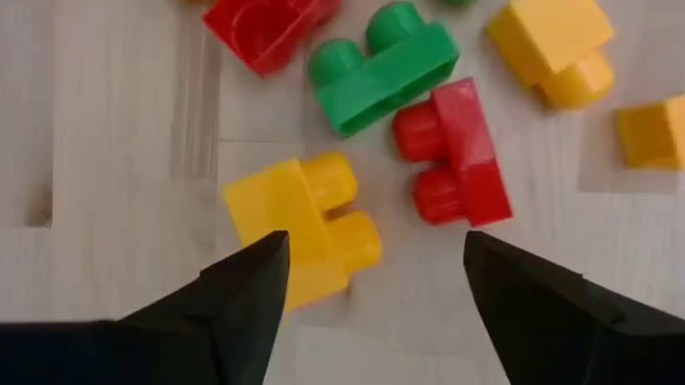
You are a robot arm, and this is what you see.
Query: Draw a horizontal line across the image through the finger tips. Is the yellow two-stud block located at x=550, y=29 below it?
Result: no
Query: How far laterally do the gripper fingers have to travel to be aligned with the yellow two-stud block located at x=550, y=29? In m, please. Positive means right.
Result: 0.075
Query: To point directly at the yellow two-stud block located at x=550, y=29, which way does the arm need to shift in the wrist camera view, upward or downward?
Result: up
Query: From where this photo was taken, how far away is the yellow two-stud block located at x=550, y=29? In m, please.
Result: 0.156
